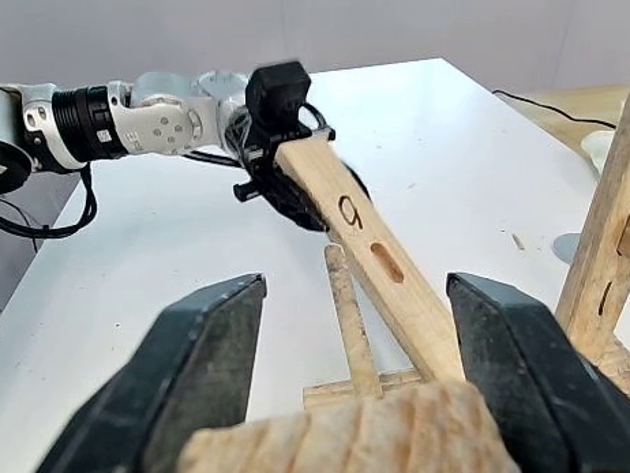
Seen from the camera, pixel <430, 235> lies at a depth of forty-five centimetres.
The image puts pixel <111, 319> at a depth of forty centimetres.
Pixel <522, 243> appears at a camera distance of forty-three centimetres.
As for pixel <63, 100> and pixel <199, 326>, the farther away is pixel <63, 100>.
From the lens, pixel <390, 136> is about sixty-eight centimetres away.
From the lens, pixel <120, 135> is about thirty-seven centimetres away.
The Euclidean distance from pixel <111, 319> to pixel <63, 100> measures nineteen centimetres.
